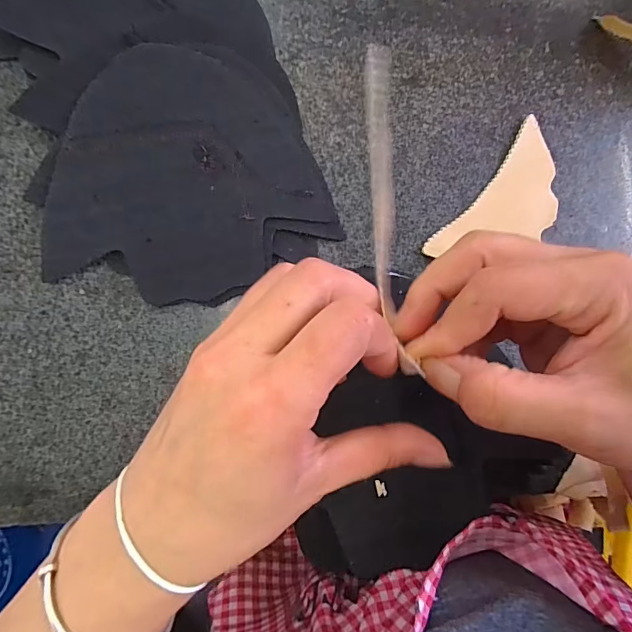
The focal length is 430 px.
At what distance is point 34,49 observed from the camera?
11.97 inches

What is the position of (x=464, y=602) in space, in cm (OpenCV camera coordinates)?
(7.5, 14.2, 20.8)

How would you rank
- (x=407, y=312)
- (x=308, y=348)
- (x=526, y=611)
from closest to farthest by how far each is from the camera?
(x=308, y=348), (x=407, y=312), (x=526, y=611)

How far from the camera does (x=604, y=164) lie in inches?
12.67

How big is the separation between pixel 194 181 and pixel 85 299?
0.356 feet

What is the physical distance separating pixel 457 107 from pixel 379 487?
28.1 cm

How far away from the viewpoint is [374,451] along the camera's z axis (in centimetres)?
17.7

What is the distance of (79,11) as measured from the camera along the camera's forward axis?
30.1 centimetres

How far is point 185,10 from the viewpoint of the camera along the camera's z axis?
1.010 ft

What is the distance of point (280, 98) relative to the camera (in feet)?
1.009

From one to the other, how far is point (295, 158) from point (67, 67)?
15.8 cm

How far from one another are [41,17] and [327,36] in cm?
19.3

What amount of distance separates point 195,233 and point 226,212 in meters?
0.026

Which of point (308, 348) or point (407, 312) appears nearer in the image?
point (308, 348)

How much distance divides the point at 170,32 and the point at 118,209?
0.126 m

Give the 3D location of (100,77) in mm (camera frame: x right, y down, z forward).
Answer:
(-139, -156, 293)

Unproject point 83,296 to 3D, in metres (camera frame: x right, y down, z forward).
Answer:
(-0.155, -0.013, 0.304)

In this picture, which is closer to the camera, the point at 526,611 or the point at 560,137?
the point at 526,611

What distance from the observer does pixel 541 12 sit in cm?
33.1

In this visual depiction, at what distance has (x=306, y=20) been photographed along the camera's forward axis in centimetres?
32.3

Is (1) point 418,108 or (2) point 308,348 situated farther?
(1) point 418,108

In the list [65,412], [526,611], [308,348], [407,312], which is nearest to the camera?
[308,348]

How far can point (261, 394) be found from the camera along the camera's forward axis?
13.8cm
